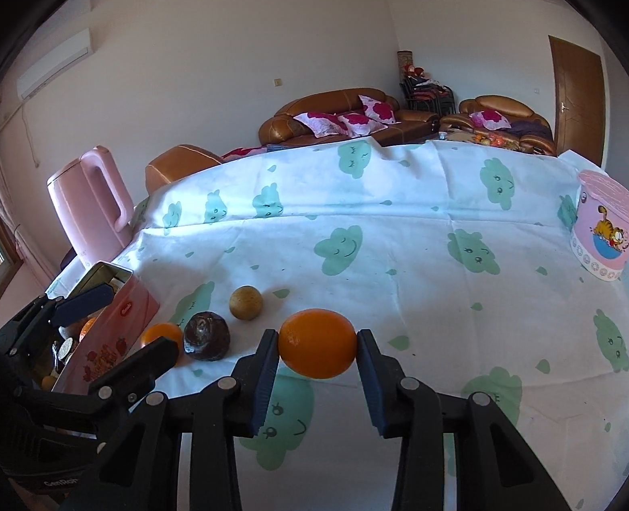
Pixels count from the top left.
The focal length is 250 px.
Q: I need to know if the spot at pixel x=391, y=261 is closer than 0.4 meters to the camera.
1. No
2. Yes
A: 2. Yes
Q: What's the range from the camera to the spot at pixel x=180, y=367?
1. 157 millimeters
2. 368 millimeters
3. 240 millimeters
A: 1. 157 millimeters
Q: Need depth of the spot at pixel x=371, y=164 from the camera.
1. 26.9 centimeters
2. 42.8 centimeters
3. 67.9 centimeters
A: 1. 26.9 centimeters
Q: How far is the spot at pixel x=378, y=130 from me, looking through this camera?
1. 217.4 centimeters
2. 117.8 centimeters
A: 1. 217.4 centimeters
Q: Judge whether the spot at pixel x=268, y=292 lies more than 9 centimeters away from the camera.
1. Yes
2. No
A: 1. Yes
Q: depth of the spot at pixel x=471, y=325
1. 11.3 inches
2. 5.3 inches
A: 2. 5.3 inches
